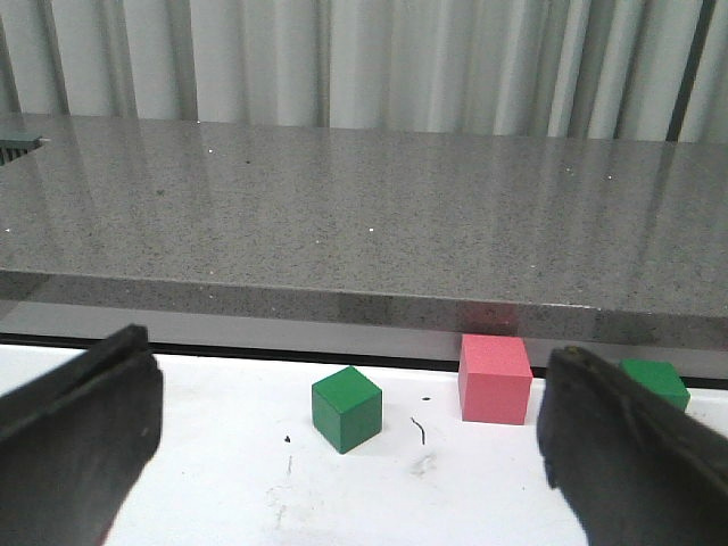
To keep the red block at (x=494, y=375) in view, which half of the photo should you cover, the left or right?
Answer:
left
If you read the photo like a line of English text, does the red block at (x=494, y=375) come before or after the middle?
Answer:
after
